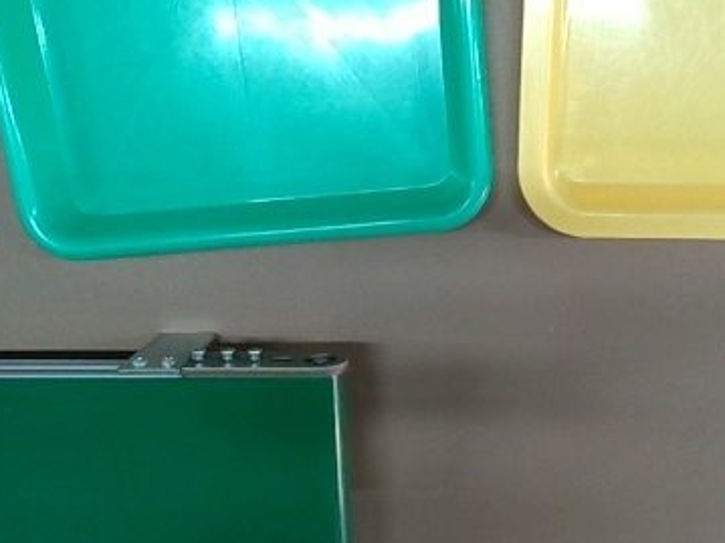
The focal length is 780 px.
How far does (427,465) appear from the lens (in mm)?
466

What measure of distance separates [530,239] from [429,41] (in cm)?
11.7

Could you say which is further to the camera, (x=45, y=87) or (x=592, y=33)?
(x=45, y=87)

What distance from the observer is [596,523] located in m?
0.46

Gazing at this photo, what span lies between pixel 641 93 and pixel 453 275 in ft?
0.45

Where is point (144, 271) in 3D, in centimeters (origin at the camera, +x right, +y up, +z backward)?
(-12.4, -0.1, -46.1)

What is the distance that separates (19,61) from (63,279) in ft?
0.39

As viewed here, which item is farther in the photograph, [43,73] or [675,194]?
[43,73]

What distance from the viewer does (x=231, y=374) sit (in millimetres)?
393

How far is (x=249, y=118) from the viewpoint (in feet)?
1.43

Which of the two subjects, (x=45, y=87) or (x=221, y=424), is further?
(x=45, y=87)

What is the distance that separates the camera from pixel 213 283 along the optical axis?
458 millimetres

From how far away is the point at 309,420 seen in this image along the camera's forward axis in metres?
0.39

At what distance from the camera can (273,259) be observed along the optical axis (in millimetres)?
450

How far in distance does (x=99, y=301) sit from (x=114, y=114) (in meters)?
0.11

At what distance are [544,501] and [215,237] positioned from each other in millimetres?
249

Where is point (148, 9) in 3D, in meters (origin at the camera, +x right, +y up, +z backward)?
(-0.110, 0.135, -0.430)

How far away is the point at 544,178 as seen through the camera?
39.9 cm

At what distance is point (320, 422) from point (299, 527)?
0.06m

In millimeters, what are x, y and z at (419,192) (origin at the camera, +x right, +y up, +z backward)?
(31, 42, -427)

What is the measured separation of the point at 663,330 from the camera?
1.415 ft
